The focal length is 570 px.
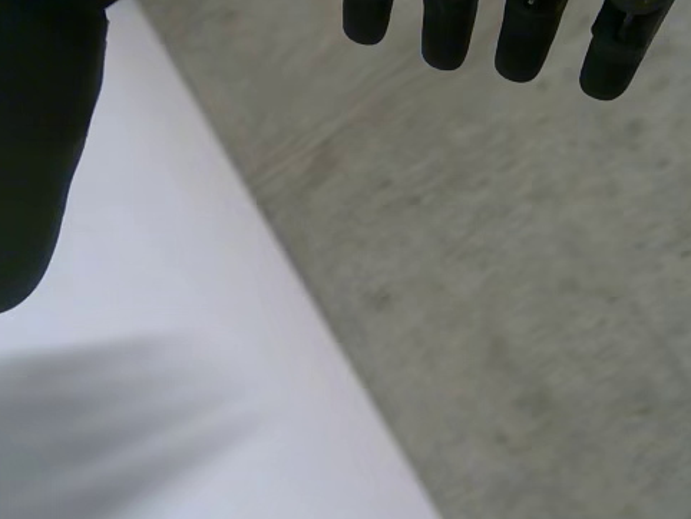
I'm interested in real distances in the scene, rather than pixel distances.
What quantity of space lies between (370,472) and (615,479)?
0.263 metres

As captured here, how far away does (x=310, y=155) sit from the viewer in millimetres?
698

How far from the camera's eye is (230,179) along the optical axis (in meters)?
0.686

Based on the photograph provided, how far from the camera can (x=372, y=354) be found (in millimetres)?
665

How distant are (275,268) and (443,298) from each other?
0.193m

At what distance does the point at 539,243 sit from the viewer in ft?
2.018

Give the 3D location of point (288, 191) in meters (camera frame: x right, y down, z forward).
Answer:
(-0.070, -0.084, 0.705)

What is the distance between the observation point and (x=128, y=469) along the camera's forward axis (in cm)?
28.0

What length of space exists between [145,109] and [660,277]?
21.87 inches

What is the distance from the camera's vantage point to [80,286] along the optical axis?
1.082ft

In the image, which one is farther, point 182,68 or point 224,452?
point 182,68

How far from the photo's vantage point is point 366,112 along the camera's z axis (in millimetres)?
679

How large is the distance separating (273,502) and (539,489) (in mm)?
361

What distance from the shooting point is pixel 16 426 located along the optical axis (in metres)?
0.241

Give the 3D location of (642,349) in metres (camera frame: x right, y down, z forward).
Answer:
(0.308, 0.093, 0.581)

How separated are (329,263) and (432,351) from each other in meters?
0.161

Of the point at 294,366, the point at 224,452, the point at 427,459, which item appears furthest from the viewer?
the point at 427,459

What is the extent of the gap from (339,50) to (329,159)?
134mm

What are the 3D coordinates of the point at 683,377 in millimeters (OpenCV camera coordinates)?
(343, 120, 569)

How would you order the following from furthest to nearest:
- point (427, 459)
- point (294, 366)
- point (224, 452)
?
point (427, 459) → point (294, 366) → point (224, 452)

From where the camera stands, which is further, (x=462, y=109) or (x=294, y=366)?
(x=462, y=109)

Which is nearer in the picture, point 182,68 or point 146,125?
point 146,125

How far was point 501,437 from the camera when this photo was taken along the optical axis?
0.619m
